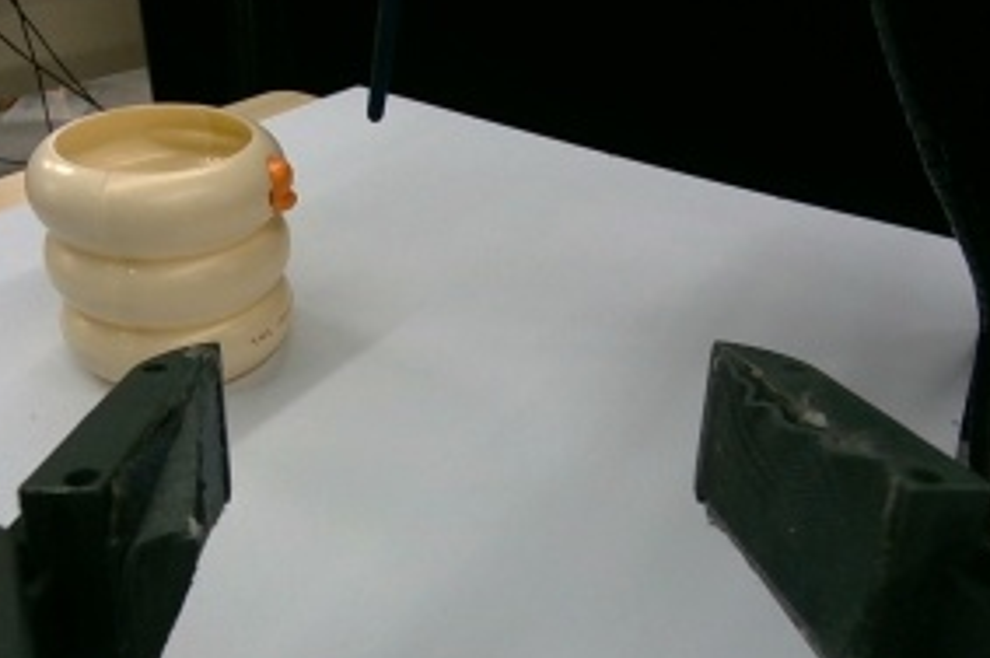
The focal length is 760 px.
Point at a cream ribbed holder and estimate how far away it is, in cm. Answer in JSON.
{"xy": [162, 194], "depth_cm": 27.5}
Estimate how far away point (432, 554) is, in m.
0.265
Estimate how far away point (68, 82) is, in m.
1.648
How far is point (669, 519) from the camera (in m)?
0.283
